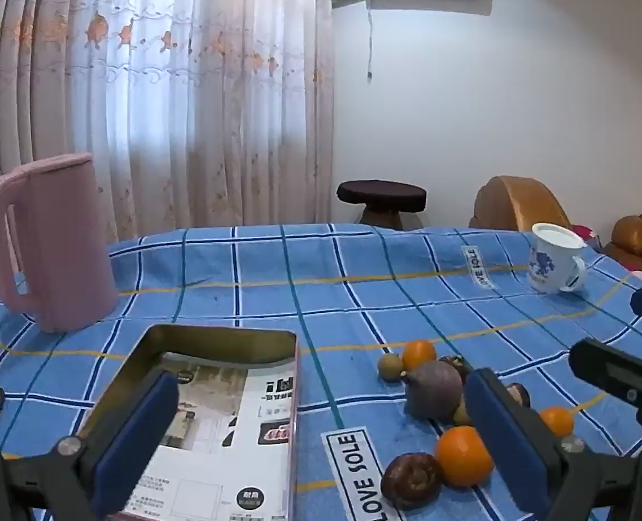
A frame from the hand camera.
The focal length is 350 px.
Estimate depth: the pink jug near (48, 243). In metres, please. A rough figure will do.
0.3 meters
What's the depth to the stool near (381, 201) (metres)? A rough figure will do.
2.2 meters
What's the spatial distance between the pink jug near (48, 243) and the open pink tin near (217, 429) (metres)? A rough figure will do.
0.3 meters
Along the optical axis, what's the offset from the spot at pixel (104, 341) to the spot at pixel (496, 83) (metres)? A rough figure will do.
1.8 meters
